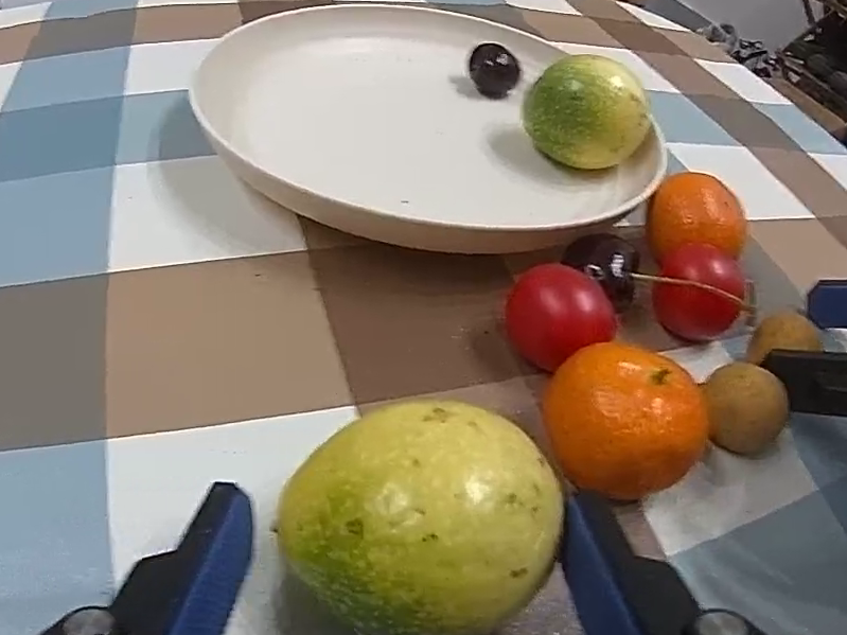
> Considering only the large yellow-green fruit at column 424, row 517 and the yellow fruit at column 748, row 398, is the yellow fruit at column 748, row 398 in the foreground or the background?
the background
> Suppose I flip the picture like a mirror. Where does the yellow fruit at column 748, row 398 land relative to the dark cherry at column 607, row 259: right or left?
left
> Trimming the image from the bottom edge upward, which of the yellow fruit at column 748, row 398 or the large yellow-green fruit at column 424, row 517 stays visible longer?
the yellow fruit
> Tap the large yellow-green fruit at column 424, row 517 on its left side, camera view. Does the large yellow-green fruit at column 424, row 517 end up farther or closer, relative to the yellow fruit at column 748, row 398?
closer
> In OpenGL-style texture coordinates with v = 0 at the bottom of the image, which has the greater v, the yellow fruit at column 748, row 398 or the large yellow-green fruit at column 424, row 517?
the yellow fruit
